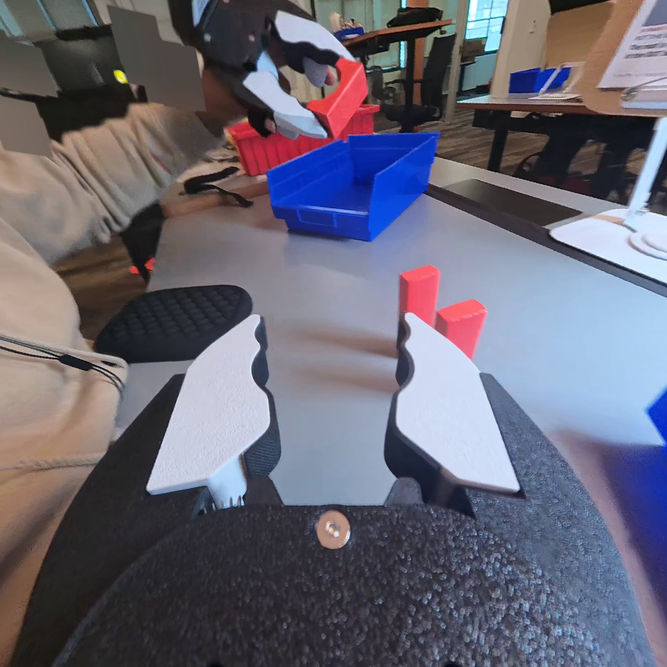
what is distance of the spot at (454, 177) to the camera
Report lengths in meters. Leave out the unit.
0.649
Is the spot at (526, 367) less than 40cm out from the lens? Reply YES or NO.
YES
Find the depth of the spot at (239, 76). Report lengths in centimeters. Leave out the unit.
27.9
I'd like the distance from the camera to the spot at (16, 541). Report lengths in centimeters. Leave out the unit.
16.1
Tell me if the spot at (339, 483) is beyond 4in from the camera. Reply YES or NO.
YES
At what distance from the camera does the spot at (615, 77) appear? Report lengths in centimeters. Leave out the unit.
31.2
